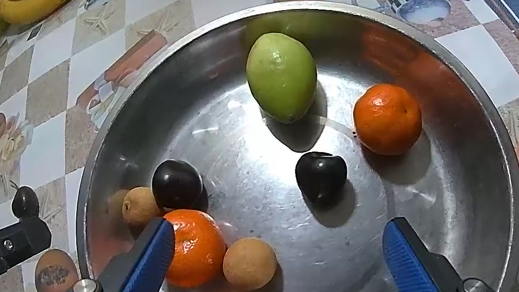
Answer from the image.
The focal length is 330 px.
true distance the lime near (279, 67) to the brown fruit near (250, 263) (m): 0.100
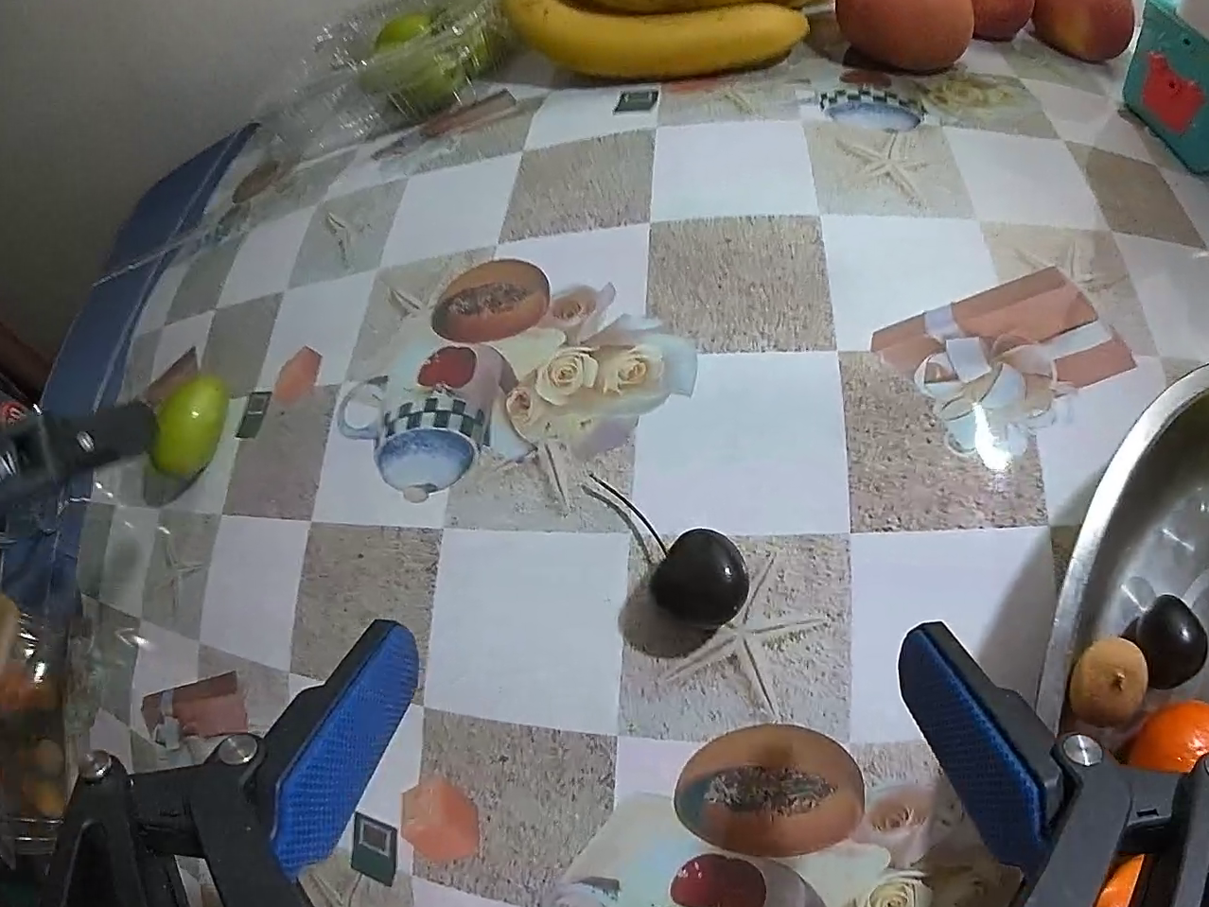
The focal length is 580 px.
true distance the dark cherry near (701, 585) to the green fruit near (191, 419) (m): 0.247
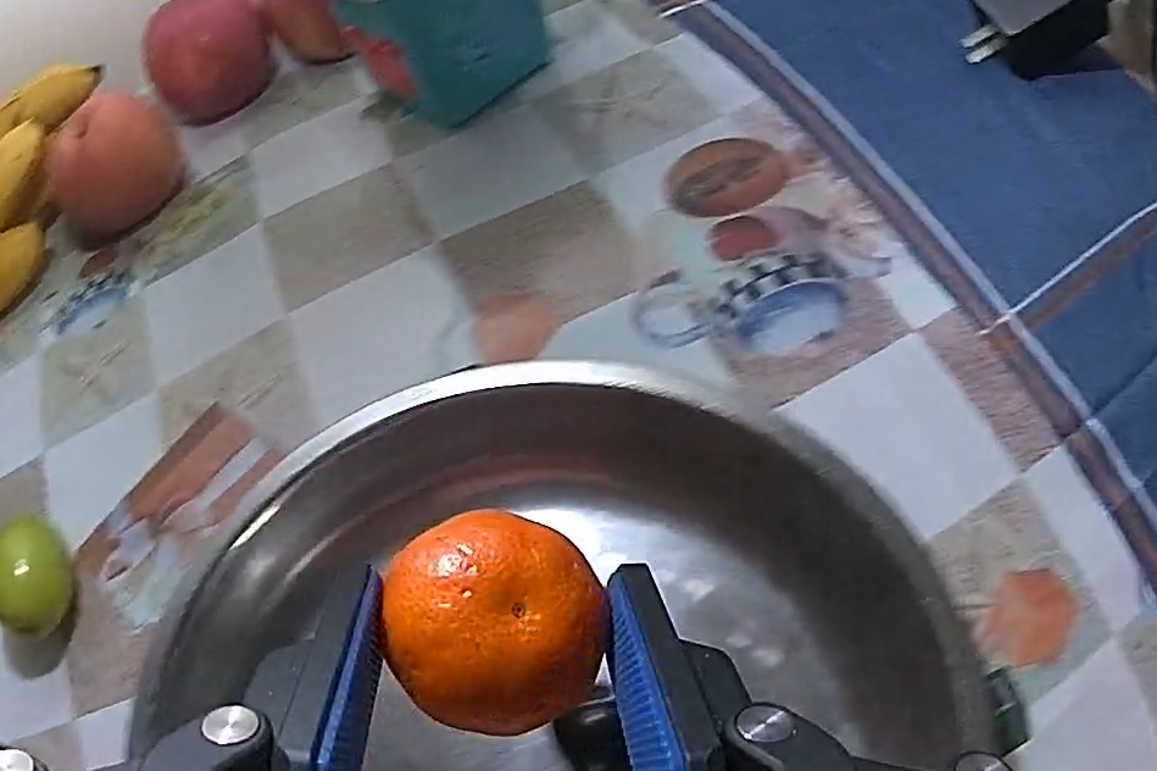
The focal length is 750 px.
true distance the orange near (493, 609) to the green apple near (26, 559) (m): 0.219
